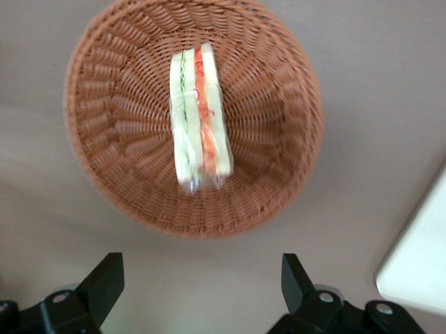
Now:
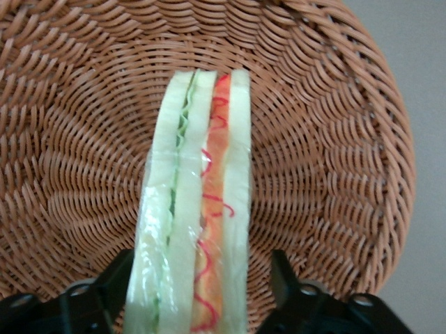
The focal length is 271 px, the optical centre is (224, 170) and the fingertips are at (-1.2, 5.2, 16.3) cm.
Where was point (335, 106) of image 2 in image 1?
[264, 48]
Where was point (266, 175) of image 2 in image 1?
[240, 100]
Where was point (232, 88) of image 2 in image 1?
[203, 54]
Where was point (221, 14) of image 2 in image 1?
[188, 16]
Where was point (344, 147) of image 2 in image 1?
[279, 69]
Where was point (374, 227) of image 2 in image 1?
[303, 109]
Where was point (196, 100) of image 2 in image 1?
[186, 66]
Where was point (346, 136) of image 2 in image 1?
[277, 63]
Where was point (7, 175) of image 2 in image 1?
[100, 141]
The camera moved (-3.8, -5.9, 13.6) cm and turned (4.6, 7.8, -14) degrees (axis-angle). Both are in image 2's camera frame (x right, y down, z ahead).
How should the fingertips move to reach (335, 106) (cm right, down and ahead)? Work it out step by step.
In image 1: (264, 48)
Lens distortion: small
Without the rotation = (264, 48) rotated by (-4.6, -7.8, 14) degrees = (251, 83)
Disparity in x = 251 - 335 = -84 px
Pixels from centre = 251 - 224 = 27 px
Depth = (focal length × move right - pixels from centre × move ahead) / disparity = (271 × (-3.8) - 27 × 13.6) / (-84) = (-1029.8 - 367.2) / (-84) = -1397 / (-84) = 16.6 cm
Right of the camera = (x - centre x) × depth / focal length = (335 - 224) × 16.6 / 271 = 6.8 cm
Down from the camera = (y - centre y) × depth / focal length = (106 - 170) × 16.6 / 271 = -3.9 cm
Offset = (right, down, depth) - fingertips = (6.8, -3.9, 16.6) - (-1.2, 5.2, 16.3) = (8.0, -9.1, 0.3) cm
Between the fingers? no
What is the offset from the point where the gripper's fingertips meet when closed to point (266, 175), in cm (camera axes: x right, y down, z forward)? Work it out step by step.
In image 1: (240, 100)
Lens distortion: small
Without the rotation = (240, 100) rotated by (-4.6, -7.8, 14) degrees = (217, 124)
Disparity in y = 124 - 175 = -51 px
Pixels from centre = 124 - 170 = -46 px
Depth = (focal length × move down - pixels from centre × move ahead) / disparity = (271 × (-5.9) - (-46) × 13.6) / (-51) = (-1598.9 - (-625.6)) / (-51) = -973.3 / (-51) = 19.1 cm
Right of the camera = (x - centre x) × depth / focal length = (266 - 224) × 19.1 / 271 = 3.0 cm
Down from the camera = (y - centre y) × depth / focal length = (175 - 170) × 19.1 / 271 = 0.4 cm
Offset = (right, down, depth) - fingertips = (3.0, 0.4, 19.1) - (-1.2, 5.2, 16.3) = (4.2, -4.8, 2.8) cm
Between the fingers? no
